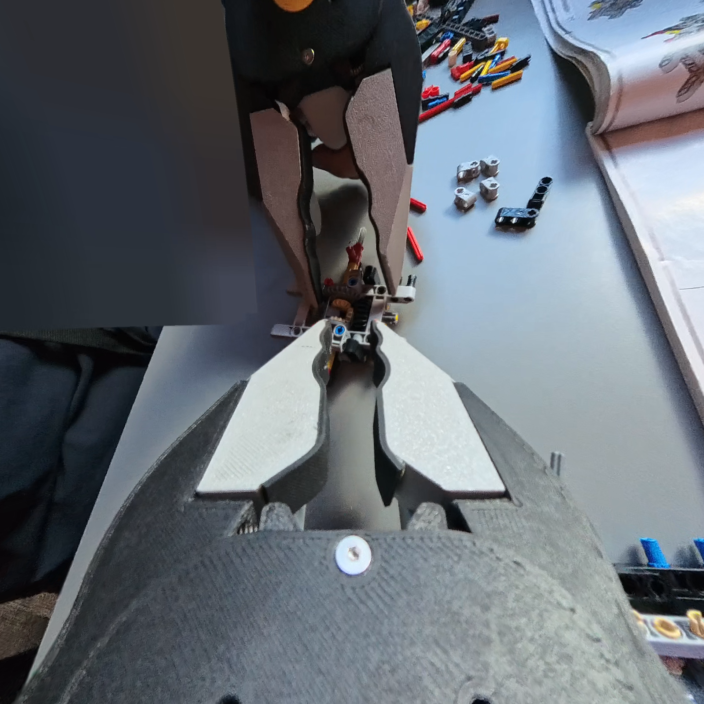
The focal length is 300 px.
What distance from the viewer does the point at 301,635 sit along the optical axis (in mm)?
41

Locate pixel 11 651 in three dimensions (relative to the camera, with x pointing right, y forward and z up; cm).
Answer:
(-104.0, 90.2, -91.3)

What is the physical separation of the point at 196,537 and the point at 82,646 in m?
0.018

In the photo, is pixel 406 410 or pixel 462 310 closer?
pixel 406 410

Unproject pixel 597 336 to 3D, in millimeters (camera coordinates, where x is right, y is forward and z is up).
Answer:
(121, 146, 8)

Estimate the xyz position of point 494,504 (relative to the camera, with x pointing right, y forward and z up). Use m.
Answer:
(0.030, 0.062, -0.032)

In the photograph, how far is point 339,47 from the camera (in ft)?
0.433

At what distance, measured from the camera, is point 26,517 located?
0.195 metres

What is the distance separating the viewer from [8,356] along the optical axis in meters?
0.179

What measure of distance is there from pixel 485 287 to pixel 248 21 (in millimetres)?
175

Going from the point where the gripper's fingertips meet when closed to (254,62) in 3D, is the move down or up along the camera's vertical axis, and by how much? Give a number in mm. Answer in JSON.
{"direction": "up", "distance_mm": 123}

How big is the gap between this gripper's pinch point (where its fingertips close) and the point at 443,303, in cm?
6.5

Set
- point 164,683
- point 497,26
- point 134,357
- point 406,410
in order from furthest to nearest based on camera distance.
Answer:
point 497,26 > point 134,357 > point 406,410 > point 164,683

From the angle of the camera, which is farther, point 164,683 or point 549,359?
point 549,359

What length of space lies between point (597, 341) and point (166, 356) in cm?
28.7

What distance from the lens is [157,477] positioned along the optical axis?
0.065 meters

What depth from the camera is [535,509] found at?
0.060m

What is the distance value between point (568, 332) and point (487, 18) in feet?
1.143

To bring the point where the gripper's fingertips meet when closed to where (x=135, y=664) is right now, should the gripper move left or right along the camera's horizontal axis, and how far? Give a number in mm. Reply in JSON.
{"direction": "left", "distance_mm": 28}

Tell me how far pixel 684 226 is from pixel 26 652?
66.6 centimetres

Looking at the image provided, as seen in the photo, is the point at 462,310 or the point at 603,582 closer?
the point at 603,582

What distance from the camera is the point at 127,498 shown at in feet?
0.633

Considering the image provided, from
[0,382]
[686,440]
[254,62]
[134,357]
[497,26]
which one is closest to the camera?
[686,440]

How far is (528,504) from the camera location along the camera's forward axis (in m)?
0.061

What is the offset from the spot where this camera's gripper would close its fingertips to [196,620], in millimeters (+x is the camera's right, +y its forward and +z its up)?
(-22, -110, -53)

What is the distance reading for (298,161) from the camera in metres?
0.152
